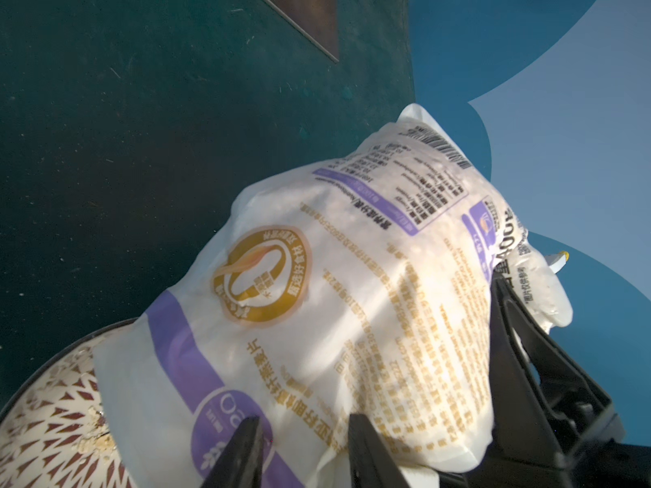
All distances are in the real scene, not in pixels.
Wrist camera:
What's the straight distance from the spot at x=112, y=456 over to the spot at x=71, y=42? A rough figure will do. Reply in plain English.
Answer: As the crow flies, the spot at x=112, y=456 to the spot at x=71, y=42 is 22 centimetres.
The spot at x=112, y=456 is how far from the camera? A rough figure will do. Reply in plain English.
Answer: The range from the camera to the spot at x=112, y=456 is 13 centimetres.
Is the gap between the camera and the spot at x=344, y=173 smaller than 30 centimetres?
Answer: yes
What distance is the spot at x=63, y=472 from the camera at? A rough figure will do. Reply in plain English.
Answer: The distance from the camera to the spot at x=63, y=472 is 11 centimetres.
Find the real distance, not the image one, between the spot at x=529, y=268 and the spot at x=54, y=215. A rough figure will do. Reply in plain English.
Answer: From the spot at x=529, y=268 to the spot at x=54, y=215 it is 26 centimetres.
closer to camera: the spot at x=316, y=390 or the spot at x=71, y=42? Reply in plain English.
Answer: Between the spot at x=316, y=390 and the spot at x=71, y=42, the one closer to the camera is the spot at x=316, y=390.
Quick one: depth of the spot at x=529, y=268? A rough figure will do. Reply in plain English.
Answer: The distance from the camera to the spot at x=529, y=268 is 16 centimetres.
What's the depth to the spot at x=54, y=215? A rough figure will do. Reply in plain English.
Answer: Measured from the camera, the spot at x=54, y=215 is 14 centimetres away.
